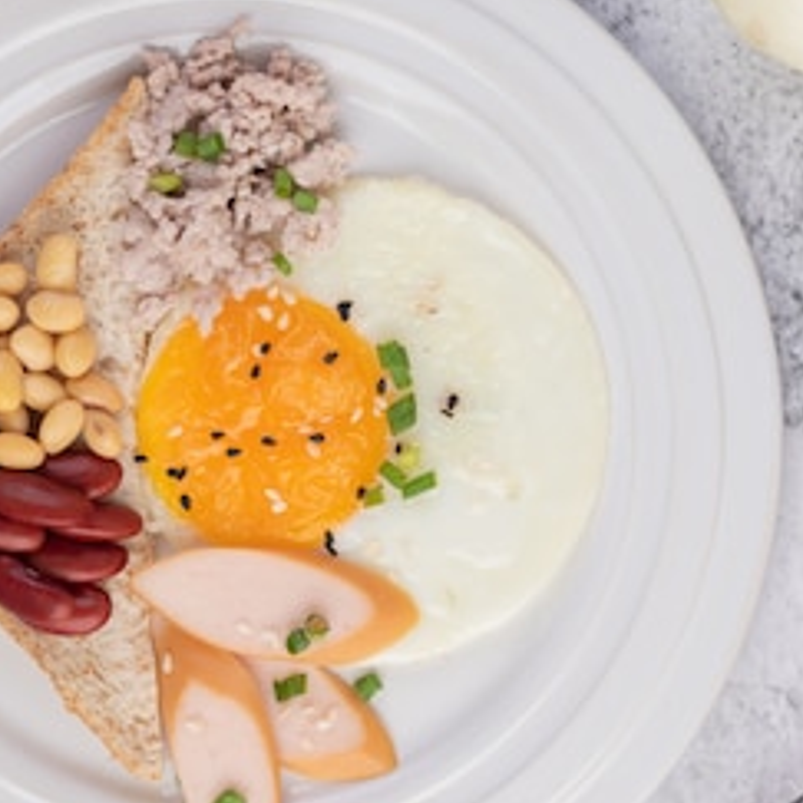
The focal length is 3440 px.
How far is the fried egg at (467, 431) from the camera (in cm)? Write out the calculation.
Endpoints: (369, 177), (452, 651)
Actual size ≈ 9.6 cm
Size in pixels = √((452 − 369)² + (651 − 177)²) = 481 px
Distance from the camera = focal length × actual size / size in pixels = 3440 × 9.6 / 481 = 68.7 cm
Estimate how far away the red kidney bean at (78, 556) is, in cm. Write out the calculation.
Endpoints: (29, 555), (126, 567)
Actual size ≈ 1.9 cm
Size in pixels = √((126 − 29)² + (567 − 555)²) = 98 px
Distance from the camera = focal length × actual size / size in pixels = 3440 × 1.9 / 98 = 66.7 cm
